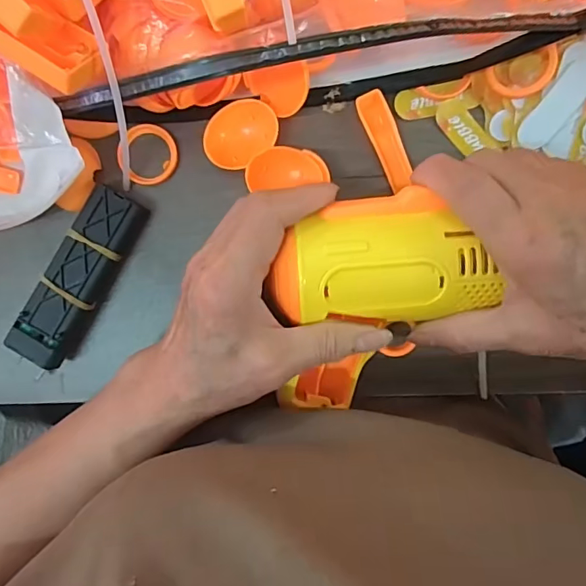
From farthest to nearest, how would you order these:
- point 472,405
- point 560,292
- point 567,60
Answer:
point 472,405, point 567,60, point 560,292

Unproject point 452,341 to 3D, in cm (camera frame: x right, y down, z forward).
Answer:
(7.5, 2.3, 23.4)

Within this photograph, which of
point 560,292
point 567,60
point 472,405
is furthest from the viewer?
point 472,405

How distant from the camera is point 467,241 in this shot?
22.1 centimetres

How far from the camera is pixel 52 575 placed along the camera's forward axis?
0.168 metres

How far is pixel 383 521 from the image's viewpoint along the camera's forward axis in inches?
6.63

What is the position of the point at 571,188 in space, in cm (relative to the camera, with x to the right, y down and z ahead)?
(11.2, -4.2, 20.2)

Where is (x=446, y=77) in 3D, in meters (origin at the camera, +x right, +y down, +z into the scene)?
(0.087, -0.123, 0.280)

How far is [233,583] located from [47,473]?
138mm

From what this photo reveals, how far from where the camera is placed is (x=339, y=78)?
280 millimetres

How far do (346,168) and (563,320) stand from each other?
14.3 centimetres

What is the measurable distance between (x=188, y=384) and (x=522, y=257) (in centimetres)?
15.4

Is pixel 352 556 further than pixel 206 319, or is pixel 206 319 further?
pixel 206 319

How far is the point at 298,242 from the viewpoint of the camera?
220 mm

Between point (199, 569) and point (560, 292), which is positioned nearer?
point (199, 569)

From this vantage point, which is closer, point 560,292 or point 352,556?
point 352,556

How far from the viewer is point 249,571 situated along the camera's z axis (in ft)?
0.513

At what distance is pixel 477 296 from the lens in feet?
0.746

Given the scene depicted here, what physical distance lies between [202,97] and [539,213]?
18.5 centimetres

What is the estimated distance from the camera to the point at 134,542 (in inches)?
6.55

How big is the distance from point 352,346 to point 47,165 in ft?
0.632

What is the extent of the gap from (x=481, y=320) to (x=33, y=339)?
0.788 ft

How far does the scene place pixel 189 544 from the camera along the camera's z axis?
16.3 cm
